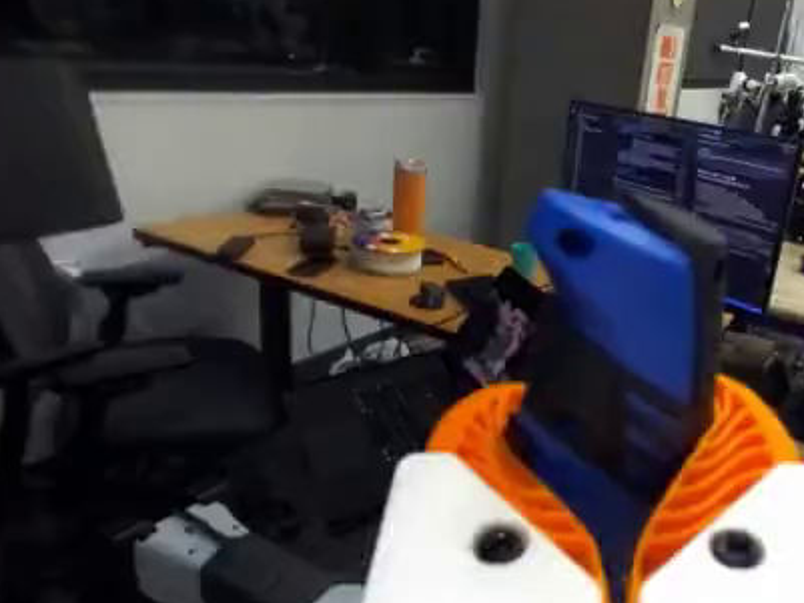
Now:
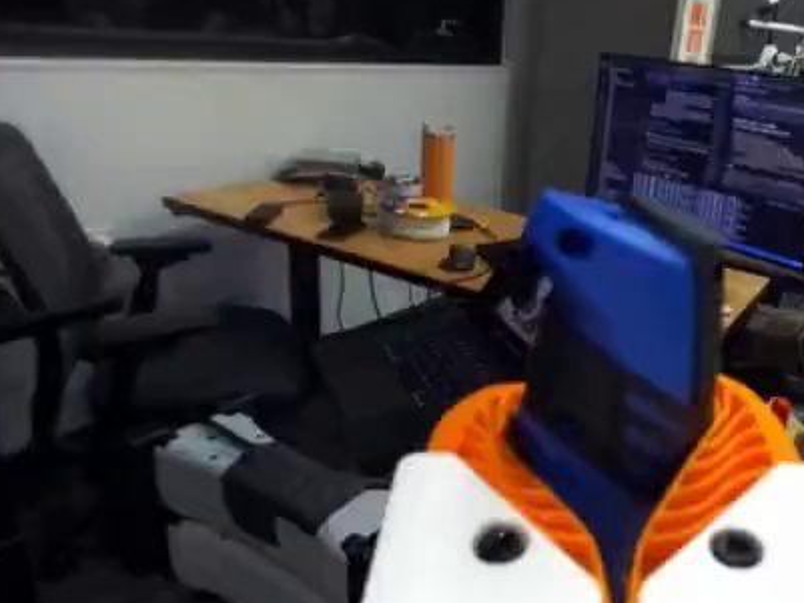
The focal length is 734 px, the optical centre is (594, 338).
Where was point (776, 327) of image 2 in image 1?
[744, 355]
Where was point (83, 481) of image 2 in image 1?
[47, 514]
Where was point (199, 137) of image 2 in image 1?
[170, 167]
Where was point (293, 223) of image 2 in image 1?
[264, 256]
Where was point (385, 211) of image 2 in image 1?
[357, 246]
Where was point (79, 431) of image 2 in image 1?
[44, 462]
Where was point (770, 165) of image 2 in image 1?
[731, 215]
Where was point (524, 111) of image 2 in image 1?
[496, 137]
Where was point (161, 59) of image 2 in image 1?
[133, 91]
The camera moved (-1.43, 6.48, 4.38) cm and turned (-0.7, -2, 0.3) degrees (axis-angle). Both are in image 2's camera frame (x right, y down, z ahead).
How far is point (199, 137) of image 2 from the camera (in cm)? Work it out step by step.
In image 1: (170, 167)
Lens distortion: small
With the camera's turn undone = (170, 167) rotated by (0.7, 2, -0.3) degrees = (201, 163)
Parallax in y = 163 - 137 = 26 px
Pixels from centre = 163 - 338 = -175 px
Depth = (focal length * move down - pixels from centre * move ahead) / parallax = (734 * 6.48 - (-175) * 4.38) / 26 = (4756.32 - (-766.5)) / 26 = 5522.82 / 26 = 212.4 cm
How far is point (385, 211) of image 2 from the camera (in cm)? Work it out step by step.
In image 1: (357, 246)
Lens distortion: small
With the camera's turn undone = (357, 246) rotated by (0.7, 2, -0.3) degrees = (384, 239)
Parallax in y = 239 - 211 = 28 px
Pixels from centre = 239 - 338 = -99 px
Depth = (focal length * move down - pixels from centre * move ahead) / parallax = (734 * 6.48 - (-99) * 4.38) / 28 = (4756.32 - (-433.62)) / 28 = 5189.94 / 28 = 185.4 cm
